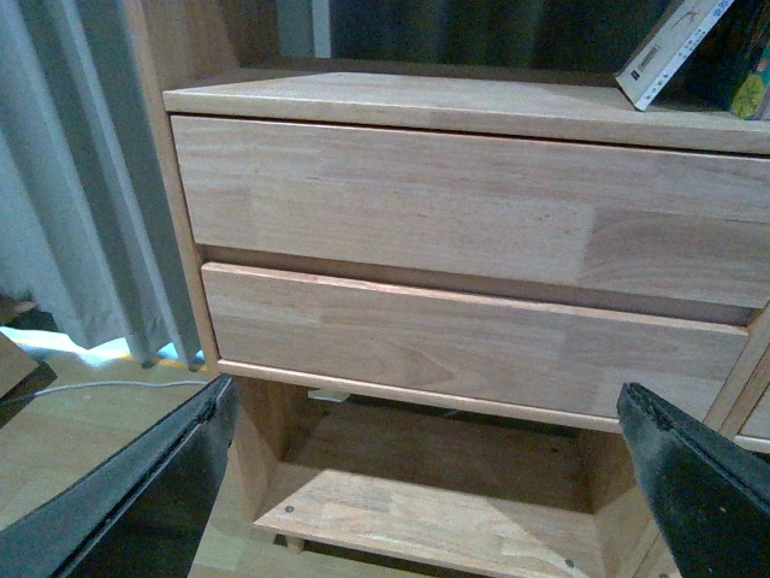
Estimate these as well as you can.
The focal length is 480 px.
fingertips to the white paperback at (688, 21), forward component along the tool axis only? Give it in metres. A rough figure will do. The white paperback at (688, 21) is 0.36 metres ahead.
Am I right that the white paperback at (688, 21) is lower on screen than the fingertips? No.
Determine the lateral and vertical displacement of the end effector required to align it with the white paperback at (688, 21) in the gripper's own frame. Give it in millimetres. Shift 232 millimetres right and 69 millimetres up.
